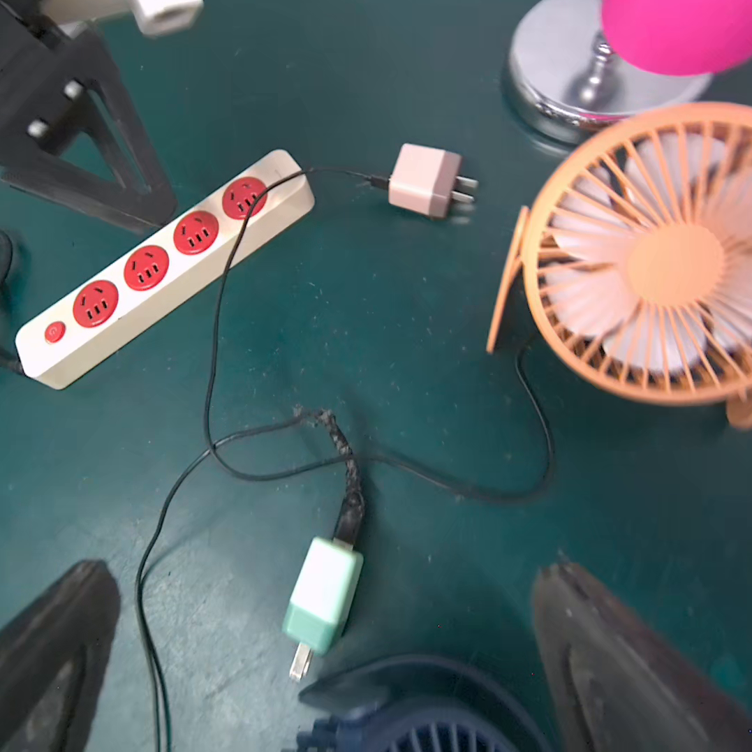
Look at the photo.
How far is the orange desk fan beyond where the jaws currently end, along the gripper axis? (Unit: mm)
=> 156 mm.
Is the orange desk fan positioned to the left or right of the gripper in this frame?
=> Right.
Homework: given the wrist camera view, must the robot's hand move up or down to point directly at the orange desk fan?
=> Up.
